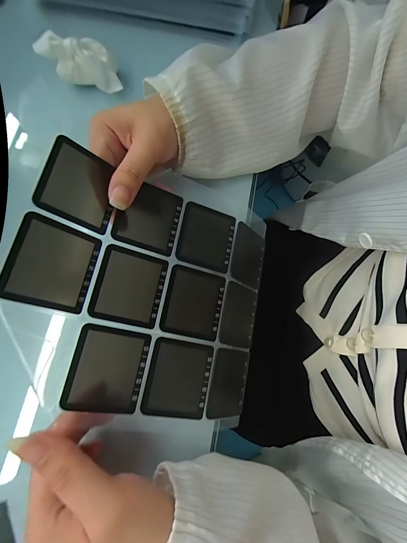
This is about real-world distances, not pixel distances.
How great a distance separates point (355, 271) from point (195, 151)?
0.830 ft

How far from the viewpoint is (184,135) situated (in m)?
0.209

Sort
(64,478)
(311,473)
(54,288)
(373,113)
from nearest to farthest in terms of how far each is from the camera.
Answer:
(64,478), (54,288), (373,113), (311,473)

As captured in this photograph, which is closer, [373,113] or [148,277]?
[148,277]

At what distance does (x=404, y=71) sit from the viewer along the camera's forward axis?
0.222m

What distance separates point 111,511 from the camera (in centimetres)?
12.8

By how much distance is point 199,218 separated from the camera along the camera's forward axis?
0.764ft

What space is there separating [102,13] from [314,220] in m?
0.381

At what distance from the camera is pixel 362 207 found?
0.271 meters

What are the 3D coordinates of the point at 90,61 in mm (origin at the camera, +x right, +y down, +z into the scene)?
(-118, -218, 270)

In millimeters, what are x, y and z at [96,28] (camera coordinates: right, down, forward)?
(-143, -325, 347)

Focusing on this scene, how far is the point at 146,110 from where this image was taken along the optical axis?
203 mm

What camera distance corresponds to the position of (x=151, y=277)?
205mm

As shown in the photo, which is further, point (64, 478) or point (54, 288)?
point (54, 288)

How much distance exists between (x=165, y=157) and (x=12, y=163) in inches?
54.97

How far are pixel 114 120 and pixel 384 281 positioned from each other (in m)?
0.277

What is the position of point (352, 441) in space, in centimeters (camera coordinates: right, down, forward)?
(14.5, 16.6, 25.3)

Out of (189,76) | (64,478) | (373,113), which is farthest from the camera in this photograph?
(373,113)

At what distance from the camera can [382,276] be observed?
0.827 feet

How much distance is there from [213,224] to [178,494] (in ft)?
0.640

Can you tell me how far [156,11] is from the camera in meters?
0.308

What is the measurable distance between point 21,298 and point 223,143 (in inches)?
8.06

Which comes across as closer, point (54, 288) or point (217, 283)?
point (54, 288)
